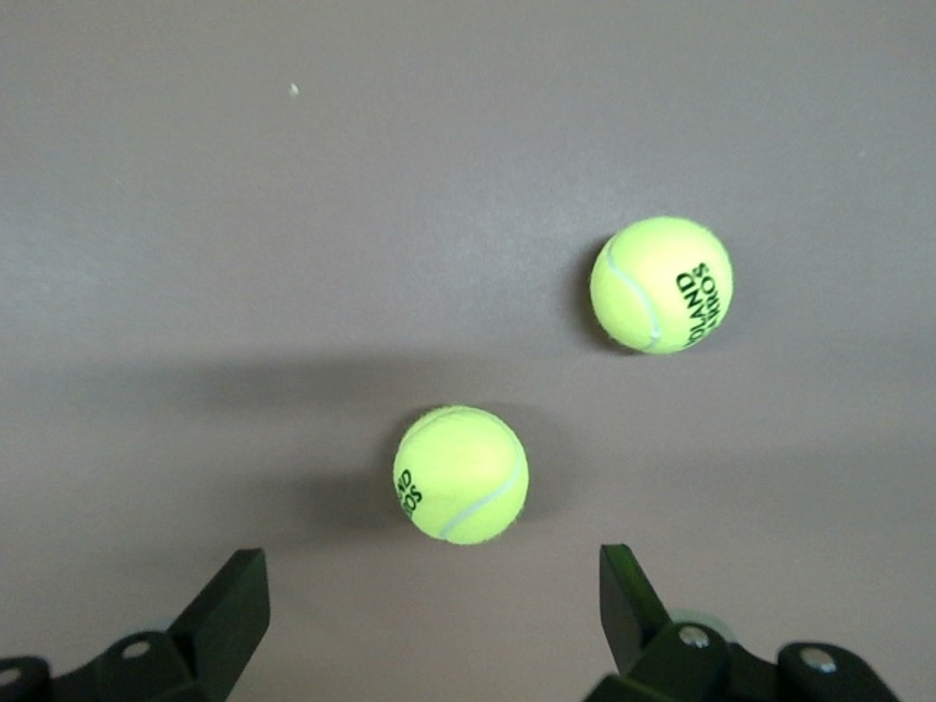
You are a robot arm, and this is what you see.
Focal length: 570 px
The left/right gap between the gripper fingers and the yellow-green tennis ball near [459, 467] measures 7 millimeters to the right.
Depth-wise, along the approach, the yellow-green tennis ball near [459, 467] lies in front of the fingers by 100 millimeters.
